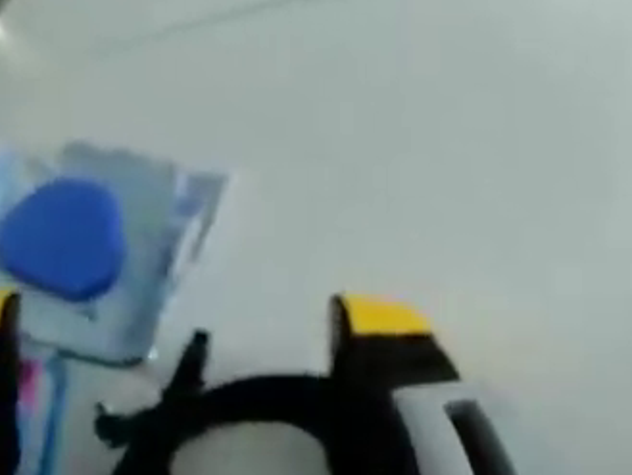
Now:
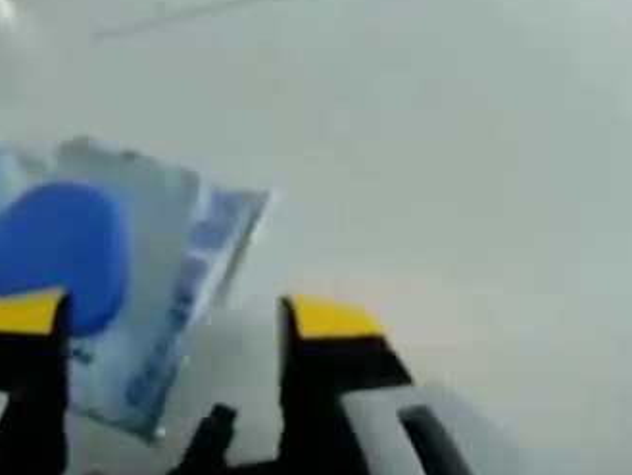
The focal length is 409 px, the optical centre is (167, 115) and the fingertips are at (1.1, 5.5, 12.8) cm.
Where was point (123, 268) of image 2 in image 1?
[120, 242]
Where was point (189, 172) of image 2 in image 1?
[172, 162]
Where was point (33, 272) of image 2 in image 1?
[42, 256]
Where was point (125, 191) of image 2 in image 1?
[120, 182]
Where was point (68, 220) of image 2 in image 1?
[72, 210]
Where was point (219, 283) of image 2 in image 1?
[193, 245]
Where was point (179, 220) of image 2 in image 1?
[164, 201]
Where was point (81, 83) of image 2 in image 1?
[78, 96]
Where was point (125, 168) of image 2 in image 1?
[121, 163]
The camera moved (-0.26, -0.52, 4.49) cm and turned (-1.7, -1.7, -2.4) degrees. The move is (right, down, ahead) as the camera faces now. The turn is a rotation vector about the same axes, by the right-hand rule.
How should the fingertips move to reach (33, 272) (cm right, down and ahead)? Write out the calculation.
Same point in image 1: (42, 256)
Lens distortion: too large to triangulate
Depth ≈ 18.0 cm
Right of the camera ≈ -6.5 cm
Down from the camera ≈ 7.6 cm
From the fingertips = (right, down, depth) - fingertips = (-6.5, 7.6, 18.0) - (1.1, 5.5, 12.8) = (-7.6, 2.1, 5.2) cm
If I closed now, would that point be between the fingertips? no
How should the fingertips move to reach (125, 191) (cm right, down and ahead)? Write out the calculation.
Same point in image 1: (120, 182)
Lens distortion: small
With the camera's turn undone = (120, 182) rotated by (1.7, 1.7, 2.4) degrees = (130, 168)
Disparity in y = 168 - 191 = -23 px
Pixels from centre = 168 - 115 = 53 px
Depth = (focal length * move down - pixels from centre * move ahead) / disparity = (409 * (-0.52) - 53 * 4.49) / (-23) = (-212.68 - 237.97) / (-23) = -450.65 / (-23) = 19.6 cm
Right of the camera = (x - centre x) * depth / focal length = (125 - 167) * 19.6 / 409 = -2.0 cm
Down from the camera = (y - centre y) * depth / focal length = (191 - 115) * 19.6 / 409 = 3.6 cm
From the fingertips = (right, down, depth) - fingertips = (-2.0, 3.6, 19.6) - (1.1, 5.5, 12.8) = (-3.1, -1.9, 6.8) cm
If I closed now, would that point be between the fingertips? no
